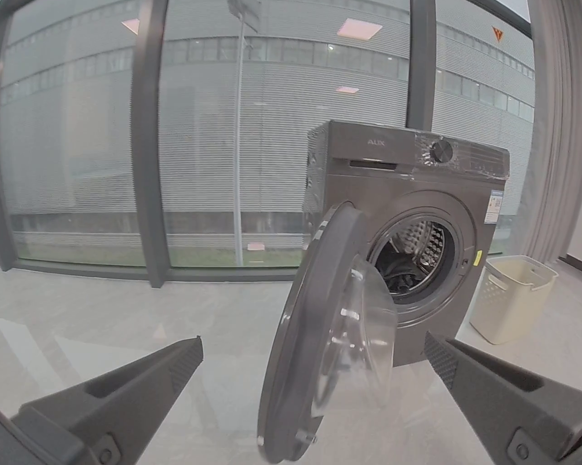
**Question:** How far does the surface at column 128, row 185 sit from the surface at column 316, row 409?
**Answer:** 139.1 centimeters

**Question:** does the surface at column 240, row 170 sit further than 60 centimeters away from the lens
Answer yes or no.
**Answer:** Yes.

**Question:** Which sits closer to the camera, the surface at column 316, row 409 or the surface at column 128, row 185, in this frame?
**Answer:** The surface at column 316, row 409, it seems.

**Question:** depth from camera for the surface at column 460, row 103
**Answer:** About 111.4 centimeters from the camera.

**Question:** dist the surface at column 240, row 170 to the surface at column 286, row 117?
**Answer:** 37.2 centimeters or so.

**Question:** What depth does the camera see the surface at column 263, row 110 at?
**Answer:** Approximately 112.4 centimeters.

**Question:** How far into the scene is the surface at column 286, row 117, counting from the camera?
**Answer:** Looks like 114.6 centimeters.

